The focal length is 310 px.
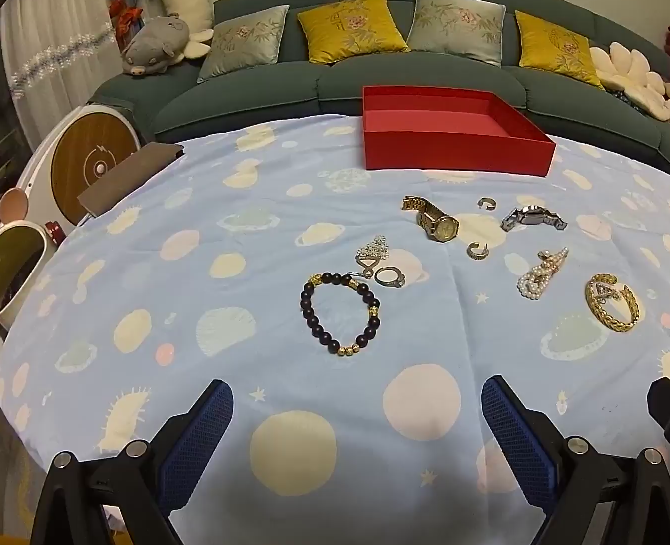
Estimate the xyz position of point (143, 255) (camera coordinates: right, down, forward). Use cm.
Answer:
(-21.5, -2.3, 30.0)

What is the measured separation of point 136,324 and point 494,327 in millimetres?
292

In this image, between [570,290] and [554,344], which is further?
[570,290]

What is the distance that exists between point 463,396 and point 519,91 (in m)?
1.068

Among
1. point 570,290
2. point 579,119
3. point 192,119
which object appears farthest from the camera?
point 192,119

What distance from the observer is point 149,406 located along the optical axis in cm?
18.0

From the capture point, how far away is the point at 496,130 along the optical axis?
42.3cm

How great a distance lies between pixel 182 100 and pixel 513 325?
134.9 cm

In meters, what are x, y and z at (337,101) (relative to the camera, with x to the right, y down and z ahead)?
(-0.002, -0.566, 0.910)

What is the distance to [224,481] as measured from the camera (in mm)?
143

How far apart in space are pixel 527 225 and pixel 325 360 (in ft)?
0.759

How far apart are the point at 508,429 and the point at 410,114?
525mm

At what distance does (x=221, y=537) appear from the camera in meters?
0.118

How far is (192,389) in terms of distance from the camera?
0.187 metres

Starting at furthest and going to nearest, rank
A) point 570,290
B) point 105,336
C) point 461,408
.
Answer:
point 105,336
point 570,290
point 461,408

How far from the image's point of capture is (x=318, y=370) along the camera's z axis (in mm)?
188

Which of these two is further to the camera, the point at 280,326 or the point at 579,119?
the point at 579,119

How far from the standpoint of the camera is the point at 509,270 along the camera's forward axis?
22.4 cm

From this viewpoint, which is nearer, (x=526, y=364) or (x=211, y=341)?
(x=526, y=364)

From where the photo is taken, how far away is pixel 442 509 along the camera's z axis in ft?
0.391

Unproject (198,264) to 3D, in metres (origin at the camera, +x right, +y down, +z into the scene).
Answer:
(-0.130, -0.009, 0.274)

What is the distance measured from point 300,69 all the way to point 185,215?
957 millimetres

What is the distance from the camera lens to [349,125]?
0.467 metres
